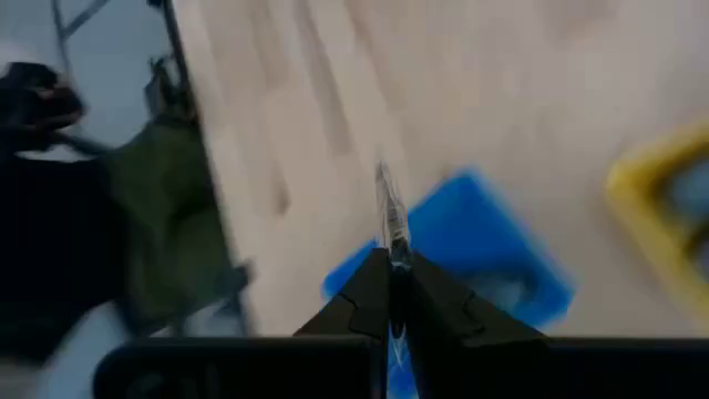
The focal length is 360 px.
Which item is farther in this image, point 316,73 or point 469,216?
point 316,73

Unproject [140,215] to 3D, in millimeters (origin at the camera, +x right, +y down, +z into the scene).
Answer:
(-436, 24, 720)

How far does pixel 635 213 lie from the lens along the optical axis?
26.4cm

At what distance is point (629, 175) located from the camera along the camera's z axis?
0.265 meters

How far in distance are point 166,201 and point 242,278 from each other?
0.348m

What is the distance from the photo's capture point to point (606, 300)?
270 mm

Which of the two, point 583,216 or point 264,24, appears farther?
point 264,24

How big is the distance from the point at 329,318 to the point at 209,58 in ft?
1.564

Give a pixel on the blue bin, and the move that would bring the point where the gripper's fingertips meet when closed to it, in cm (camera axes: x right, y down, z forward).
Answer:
(486, 239), offset (9.8, 1.2, 19.8)

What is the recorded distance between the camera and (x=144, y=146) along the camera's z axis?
707 millimetres

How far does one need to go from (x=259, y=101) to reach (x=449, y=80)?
217 mm

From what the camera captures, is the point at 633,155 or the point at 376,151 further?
the point at 376,151

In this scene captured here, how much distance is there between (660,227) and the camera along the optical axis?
25.3 cm

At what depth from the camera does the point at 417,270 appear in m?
0.089

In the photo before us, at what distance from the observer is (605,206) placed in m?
0.272

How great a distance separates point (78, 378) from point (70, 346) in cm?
6.3

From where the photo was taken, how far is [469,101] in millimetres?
318

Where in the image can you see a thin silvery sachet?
[387,211]

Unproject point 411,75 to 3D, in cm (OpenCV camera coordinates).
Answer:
(5.0, -12.0, 34.1)
